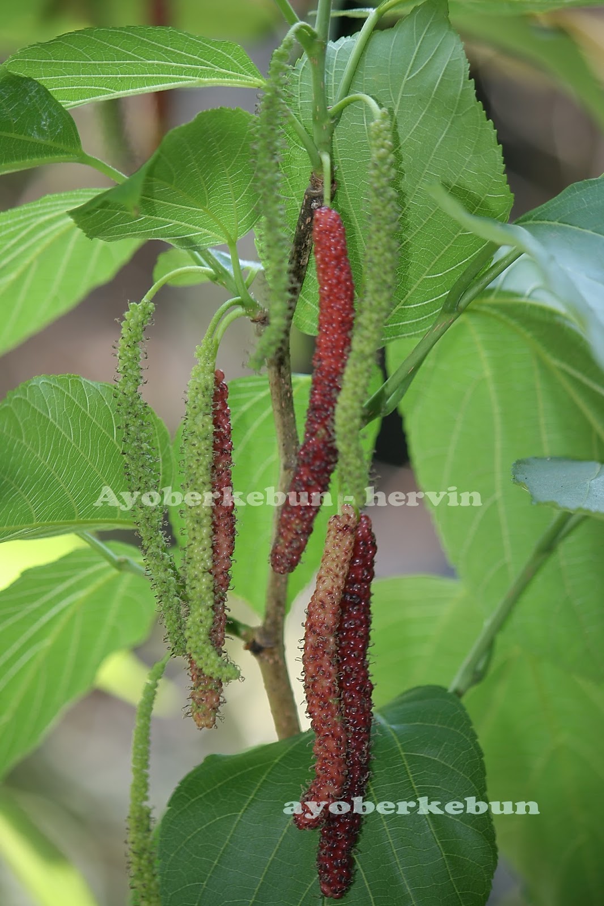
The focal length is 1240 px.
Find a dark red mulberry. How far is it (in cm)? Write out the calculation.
Pixel: (352, 717)
Opposite edges: (338, 899), (365, 516)
Size in the image = sqrt((365 - 338)^2 + (899 - 516)^2) = 384 px
Physical size ≈ 8.3 cm
Distance from the camera = focal length * physical size / size in the image = 1240 * 8.3 / 384 = 26.8 cm
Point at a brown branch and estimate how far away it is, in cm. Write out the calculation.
Pixel: (286, 455)
Opposite edges: (277, 736), (314, 174)
Size in the image = sqrt((314 - 277)^2 + (736 - 174)^2) = 563 px
Physical size ≈ 13.8 cm
Distance from the camera = focal length * physical size / size in the image = 1240 * 13.8 / 563 = 30.4 cm
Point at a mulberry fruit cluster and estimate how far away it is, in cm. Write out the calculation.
Pixel: (340, 695)
Opposite edges: (332, 896), (345, 507)
Size in the image = sqrt((345 - 332)^2 + (896 - 507)^2) = 389 px
Physical size ≈ 8.4 cm
Distance from the camera = focal length * physical size / size in the image = 1240 * 8.4 / 389 = 26.8 cm
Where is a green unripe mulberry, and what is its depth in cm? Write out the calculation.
Pixel: (370, 303)
Opposite edges: (356, 505), (386, 111)
Size in the image = sqrt((386 - 356)^2 + (505 - 111)^2) = 395 px
Physical size ≈ 8.0 cm
Distance from the camera = focal length * physical size / size in the image = 1240 * 8.0 / 395 = 25.1 cm
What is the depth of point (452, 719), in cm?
30.4
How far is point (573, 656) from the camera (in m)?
0.382
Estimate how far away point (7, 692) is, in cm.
36.4
